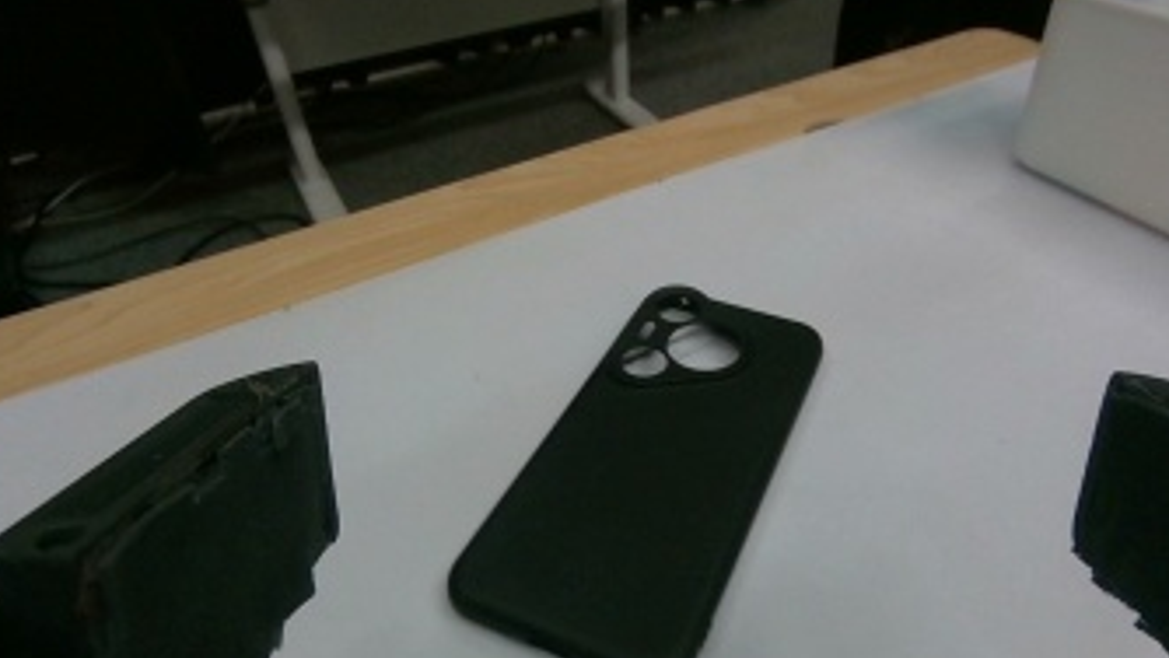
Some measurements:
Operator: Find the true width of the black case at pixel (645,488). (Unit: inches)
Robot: Approx. 2.9 in
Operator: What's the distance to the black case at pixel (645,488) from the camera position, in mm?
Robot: Approx. 249 mm
